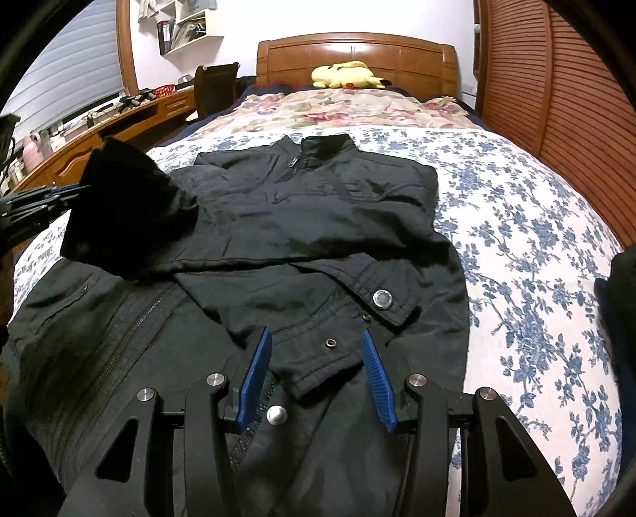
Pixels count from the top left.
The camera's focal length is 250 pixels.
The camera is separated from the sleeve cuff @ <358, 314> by 7.5 inches.
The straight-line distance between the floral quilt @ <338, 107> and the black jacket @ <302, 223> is 45.1 inches.
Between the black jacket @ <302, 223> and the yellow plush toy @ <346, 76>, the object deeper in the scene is the yellow plush toy.
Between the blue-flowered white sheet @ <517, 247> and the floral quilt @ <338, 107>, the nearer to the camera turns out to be the blue-flowered white sheet.
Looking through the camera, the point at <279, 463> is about 4.4 inches away.
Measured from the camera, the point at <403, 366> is 3.4 inches away.
